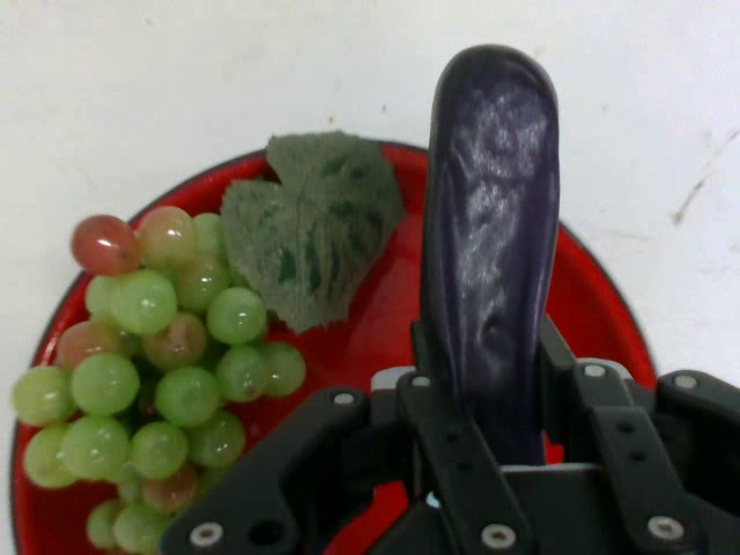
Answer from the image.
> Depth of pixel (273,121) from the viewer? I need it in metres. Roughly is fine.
Depth: 0.32 metres.
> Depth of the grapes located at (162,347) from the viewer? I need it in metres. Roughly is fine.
Depth: 0.23 metres.
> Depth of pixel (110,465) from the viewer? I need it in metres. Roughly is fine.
Depth: 0.22 metres.
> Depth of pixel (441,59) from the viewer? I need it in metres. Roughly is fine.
Depth: 0.33 metres.
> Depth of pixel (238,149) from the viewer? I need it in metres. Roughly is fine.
Depth: 0.32 metres.
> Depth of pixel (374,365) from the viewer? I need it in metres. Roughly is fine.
Depth: 0.29 metres.
